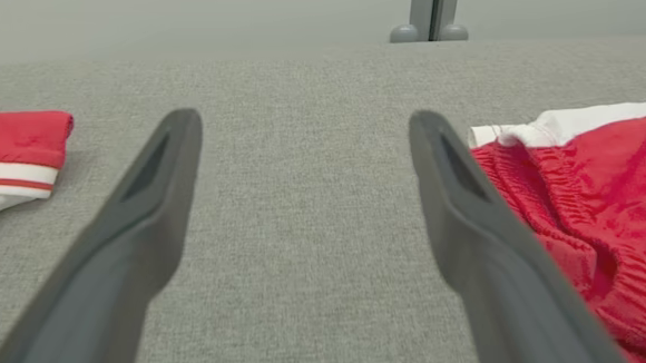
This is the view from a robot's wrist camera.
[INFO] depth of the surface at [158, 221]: 7.9 centimeters
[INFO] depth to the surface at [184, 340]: 23.6 centimeters
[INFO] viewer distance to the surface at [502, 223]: 8.0 centimeters
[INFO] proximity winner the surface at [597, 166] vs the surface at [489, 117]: the surface at [597, 166]
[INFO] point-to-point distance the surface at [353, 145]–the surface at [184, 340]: 14.5 centimeters
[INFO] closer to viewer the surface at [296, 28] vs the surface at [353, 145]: the surface at [353, 145]
